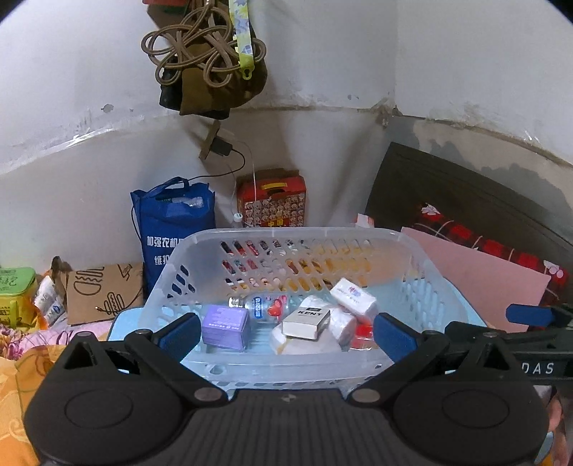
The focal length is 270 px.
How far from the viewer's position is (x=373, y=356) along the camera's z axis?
17.0cm

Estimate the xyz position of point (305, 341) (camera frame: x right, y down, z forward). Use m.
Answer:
(0.018, 0.083, 0.251)

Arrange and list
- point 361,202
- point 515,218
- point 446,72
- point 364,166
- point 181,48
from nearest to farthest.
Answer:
point 181,48 < point 515,218 < point 446,72 < point 364,166 < point 361,202

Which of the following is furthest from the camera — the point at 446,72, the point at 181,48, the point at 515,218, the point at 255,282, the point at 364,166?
the point at 364,166

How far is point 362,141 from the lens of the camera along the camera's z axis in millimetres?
1072

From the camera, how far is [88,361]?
76mm

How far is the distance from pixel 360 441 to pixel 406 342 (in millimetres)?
66

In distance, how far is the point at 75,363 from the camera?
6.8 cm

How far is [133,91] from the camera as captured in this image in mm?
578

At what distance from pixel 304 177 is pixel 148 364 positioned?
3.398 feet

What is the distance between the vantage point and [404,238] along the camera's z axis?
30.6 cm

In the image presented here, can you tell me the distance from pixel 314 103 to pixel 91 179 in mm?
825

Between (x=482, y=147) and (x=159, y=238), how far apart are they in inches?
45.85

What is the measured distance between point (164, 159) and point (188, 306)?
25.36 inches

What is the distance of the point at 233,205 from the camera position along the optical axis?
952 mm

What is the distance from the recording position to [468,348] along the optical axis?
74 millimetres

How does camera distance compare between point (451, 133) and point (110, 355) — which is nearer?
point (110, 355)

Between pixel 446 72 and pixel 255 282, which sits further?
pixel 446 72

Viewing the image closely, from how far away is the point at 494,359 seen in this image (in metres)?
0.067

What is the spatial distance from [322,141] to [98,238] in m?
0.906

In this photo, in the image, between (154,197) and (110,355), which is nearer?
(110,355)

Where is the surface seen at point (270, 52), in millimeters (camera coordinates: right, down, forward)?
(-54, -681, 708)

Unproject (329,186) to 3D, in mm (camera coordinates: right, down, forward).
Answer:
(183, -297, 1120)
